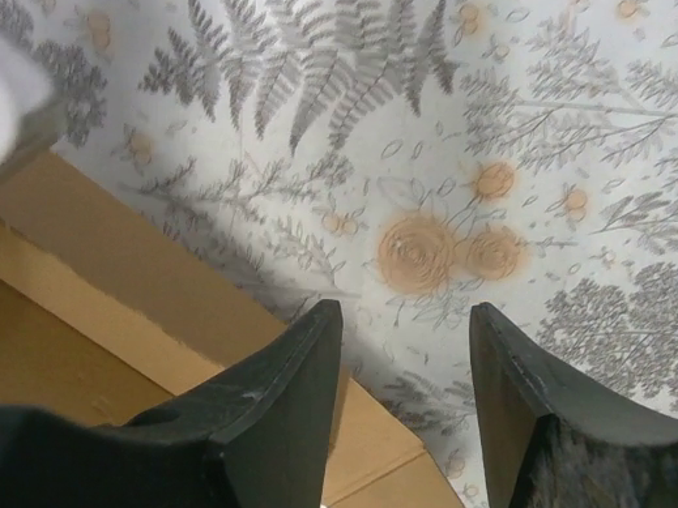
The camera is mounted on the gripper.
Q: In the actual world, pixel (171, 209) is how far from pixel (668, 391) (mm)?
A: 294 millimetres.
Q: What's the depth to pixel (659, 264) (mm)?
A: 288 millimetres.
Q: Camera-to-pixel (645, 277) range (mm)?
A: 291 millimetres.
Q: Where along the depth axis is pixel (554, 216), counting from the camera (mm)?
A: 288 millimetres.
Q: Please tell me the depth of pixel (273, 79) as seen from the camera. In mm, please.
A: 287 millimetres.
Q: Depth estimate for pixel (258, 77), please. In mm, please.
A: 288 millimetres.
Q: Where along the depth axis is pixel (171, 209), counting from the camera (mm)?
A: 309 millimetres.
